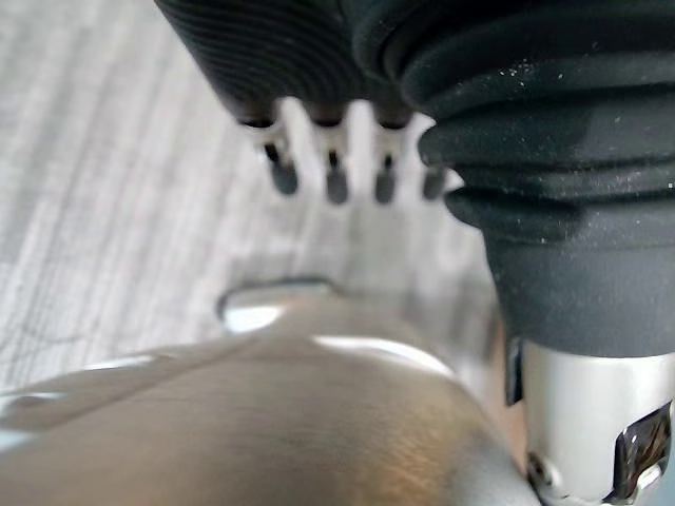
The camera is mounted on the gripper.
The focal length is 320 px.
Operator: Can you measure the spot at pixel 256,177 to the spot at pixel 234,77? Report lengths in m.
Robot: 0.483
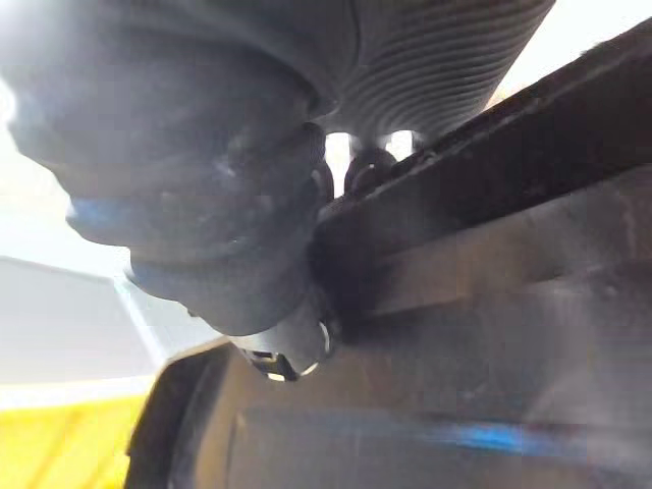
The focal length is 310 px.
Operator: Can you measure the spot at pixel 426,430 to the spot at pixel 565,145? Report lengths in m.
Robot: 0.084
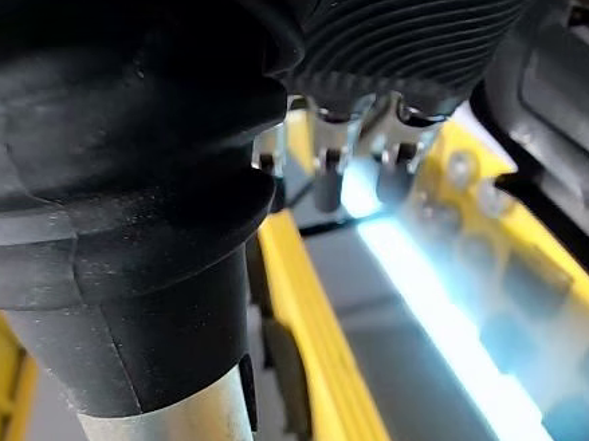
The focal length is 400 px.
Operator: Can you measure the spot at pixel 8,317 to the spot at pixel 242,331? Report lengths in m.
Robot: 0.046
